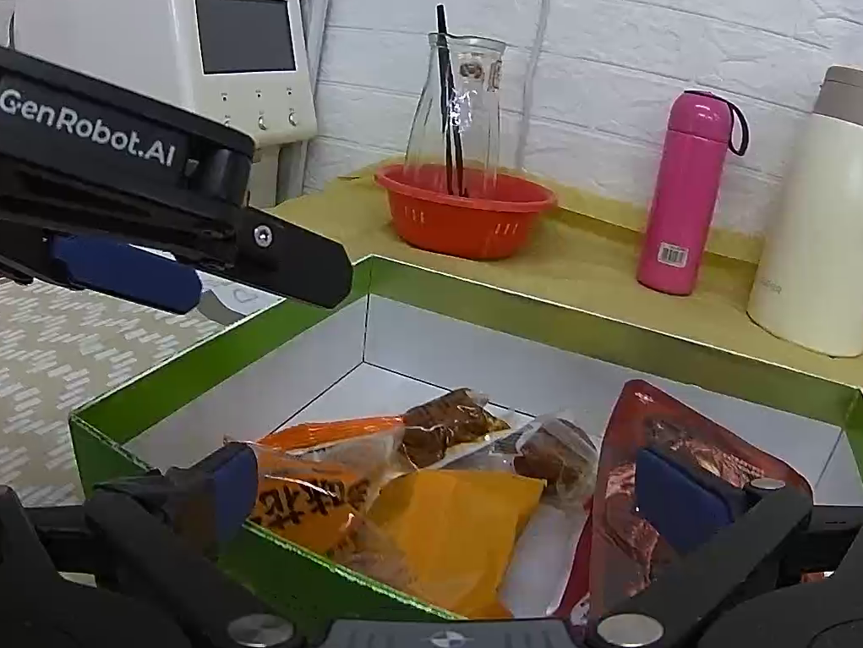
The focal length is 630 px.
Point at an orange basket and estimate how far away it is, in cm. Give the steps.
Location: (430, 222)
Edge pixels: (390, 209), (535, 219)
Size in pixels = sqrt((535 - 390)^2 + (219 - 209)^2) = 145 px
Real size ≈ 13.9 cm
Depth = focal length * real size / size in pixels = 630 * 13.9 / 145 = 60.4 cm
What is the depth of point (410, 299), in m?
0.345
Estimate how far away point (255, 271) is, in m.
0.135
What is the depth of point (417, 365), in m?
0.355
